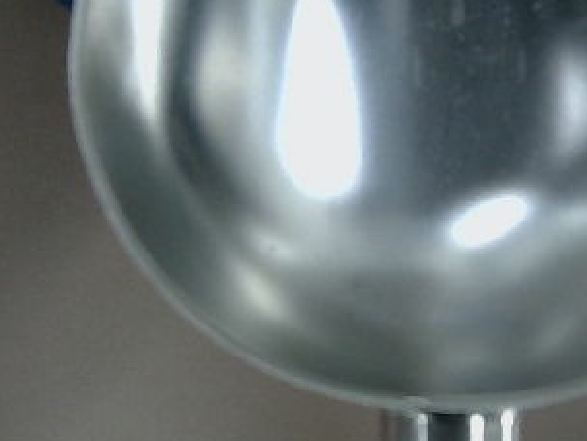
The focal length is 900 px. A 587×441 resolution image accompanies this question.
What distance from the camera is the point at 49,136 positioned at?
1.065 ft

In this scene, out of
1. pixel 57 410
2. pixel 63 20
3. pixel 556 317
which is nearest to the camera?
pixel 556 317

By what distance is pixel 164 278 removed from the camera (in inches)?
5.93

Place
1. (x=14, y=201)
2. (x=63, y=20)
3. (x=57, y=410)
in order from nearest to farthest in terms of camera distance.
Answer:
(x=63, y=20), (x=14, y=201), (x=57, y=410)

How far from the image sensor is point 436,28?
15.0cm

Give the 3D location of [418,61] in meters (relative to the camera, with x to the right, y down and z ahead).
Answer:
(0.021, -0.026, 0.149)

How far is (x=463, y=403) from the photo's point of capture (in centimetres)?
12.3

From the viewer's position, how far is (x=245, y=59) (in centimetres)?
15.5

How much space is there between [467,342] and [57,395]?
25.8cm

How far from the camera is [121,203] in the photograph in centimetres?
15.6

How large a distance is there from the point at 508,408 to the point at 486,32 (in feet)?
0.207

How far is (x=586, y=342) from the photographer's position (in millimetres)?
138

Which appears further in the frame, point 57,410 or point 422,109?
point 57,410

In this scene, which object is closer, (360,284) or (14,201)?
(360,284)

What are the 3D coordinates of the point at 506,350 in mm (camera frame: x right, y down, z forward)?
(33, 20, 138)

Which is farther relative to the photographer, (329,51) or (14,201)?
(14,201)

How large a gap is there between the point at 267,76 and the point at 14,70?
188mm

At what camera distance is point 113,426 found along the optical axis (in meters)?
0.367

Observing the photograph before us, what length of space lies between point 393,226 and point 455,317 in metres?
0.018

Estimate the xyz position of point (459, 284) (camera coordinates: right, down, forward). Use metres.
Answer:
(0.027, 0.010, 0.142)

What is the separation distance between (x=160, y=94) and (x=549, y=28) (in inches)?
2.63

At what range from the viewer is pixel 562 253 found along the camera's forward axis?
5.57 inches

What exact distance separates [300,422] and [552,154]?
0.245 metres
